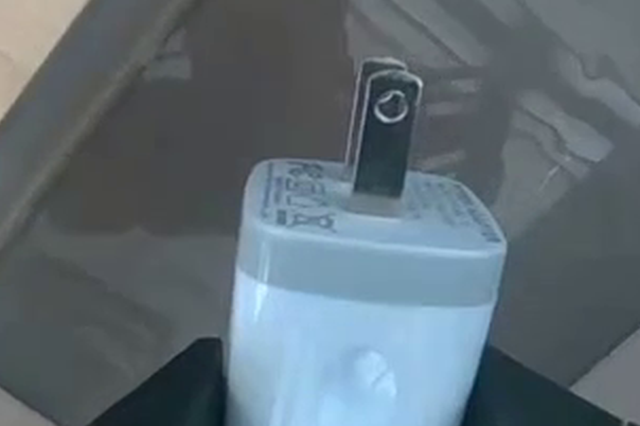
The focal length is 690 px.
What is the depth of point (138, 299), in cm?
15.0
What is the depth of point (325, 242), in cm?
8.3
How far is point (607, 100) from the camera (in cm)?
13.4
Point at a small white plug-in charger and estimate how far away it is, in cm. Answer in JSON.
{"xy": [371, 244], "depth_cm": 8.3}
